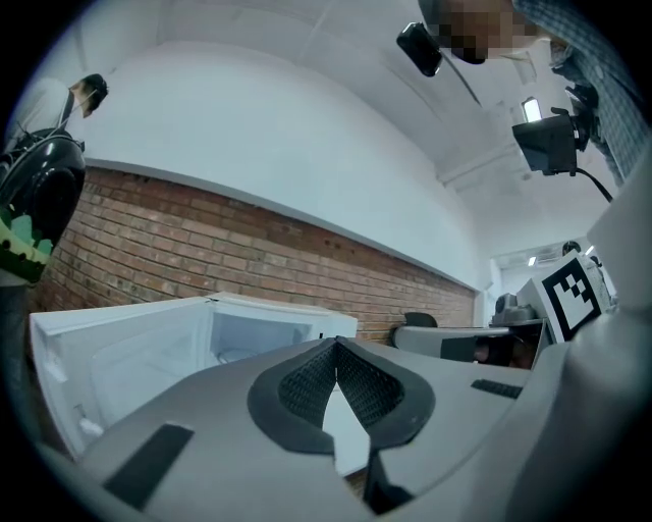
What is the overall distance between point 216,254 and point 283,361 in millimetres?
747

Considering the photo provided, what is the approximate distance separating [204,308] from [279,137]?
2.859 feet

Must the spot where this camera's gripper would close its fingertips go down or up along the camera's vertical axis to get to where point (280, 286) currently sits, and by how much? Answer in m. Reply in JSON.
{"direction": "down", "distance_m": 0.089}

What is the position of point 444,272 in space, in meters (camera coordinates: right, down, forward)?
(1.131, 0.141, 1.314)

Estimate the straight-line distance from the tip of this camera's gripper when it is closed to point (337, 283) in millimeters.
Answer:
792

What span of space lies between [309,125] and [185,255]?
100.3 cm

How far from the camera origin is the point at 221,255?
2.077 feet

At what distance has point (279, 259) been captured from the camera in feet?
2.494

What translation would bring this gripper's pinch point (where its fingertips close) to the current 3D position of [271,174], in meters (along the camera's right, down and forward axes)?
(-0.284, -0.449, 0.541)

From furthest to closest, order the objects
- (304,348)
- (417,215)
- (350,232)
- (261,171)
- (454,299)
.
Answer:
1. (454,299)
2. (417,215)
3. (350,232)
4. (261,171)
5. (304,348)

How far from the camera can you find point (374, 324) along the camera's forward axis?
38.82 inches

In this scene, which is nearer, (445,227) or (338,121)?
(338,121)

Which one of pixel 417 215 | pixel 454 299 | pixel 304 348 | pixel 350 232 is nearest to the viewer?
pixel 304 348

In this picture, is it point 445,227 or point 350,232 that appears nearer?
point 350,232

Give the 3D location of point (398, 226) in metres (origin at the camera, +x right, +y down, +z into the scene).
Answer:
(0.487, -0.224, 1.025)

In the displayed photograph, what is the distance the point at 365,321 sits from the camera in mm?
951

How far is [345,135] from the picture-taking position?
0.919 m

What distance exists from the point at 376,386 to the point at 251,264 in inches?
29.26

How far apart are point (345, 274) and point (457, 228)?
182.2 centimetres

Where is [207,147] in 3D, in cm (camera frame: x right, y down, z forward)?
(-57.7, -52.4, 51.5)

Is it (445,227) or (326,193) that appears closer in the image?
(326,193)

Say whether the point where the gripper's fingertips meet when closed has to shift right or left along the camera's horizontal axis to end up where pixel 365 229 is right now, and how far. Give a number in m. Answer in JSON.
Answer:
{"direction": "right", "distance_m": 0.196}

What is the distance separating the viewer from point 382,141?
1.136 metres

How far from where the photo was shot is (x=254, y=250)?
27.86 inches

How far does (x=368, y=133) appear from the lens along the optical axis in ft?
3.466

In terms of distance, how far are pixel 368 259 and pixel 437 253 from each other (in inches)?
30.72

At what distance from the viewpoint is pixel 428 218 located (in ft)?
4.175
